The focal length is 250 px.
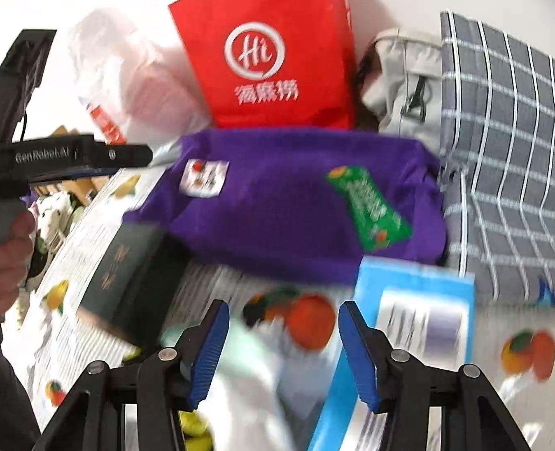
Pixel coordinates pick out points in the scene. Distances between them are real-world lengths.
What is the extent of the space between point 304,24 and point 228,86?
151 millimetres

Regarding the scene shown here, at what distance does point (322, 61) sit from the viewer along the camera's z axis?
268mm

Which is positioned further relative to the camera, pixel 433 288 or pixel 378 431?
pixel 433 288

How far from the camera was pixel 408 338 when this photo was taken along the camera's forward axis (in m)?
0.127

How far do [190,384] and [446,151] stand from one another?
0.929 feet

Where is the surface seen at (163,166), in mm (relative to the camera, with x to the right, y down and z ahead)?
(-213, -114, 434)

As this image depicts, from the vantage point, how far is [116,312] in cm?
18.0

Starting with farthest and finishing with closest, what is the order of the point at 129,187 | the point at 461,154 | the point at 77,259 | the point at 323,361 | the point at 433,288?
the point at 129,187, the point at 77,259, the point at 461,154, the point at 323,361, the point at 433,288

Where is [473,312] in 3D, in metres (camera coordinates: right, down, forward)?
(0.130, 0.056, 0.124)

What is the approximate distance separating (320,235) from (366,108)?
0.227m

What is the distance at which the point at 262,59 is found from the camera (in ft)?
0.941

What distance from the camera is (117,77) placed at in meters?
0.278

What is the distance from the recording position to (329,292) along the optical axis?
22.0 centimetres

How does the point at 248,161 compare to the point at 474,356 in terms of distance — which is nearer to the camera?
the point at 474,356

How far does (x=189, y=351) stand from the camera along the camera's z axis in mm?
74

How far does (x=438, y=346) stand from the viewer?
118 mm

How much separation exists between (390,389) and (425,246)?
0.163 meters

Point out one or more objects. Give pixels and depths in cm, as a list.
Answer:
- white packet (203, 177): 34.9 cm
- blue box (423, 328): 12.8 cm
- green packet (369, 208): 26.2 cm
- red paper bag (267, 56): 28.2 cm
- folded purple cloth (279, 204): 29.7 cm
- dark green book (122, 278): 20.2 cm
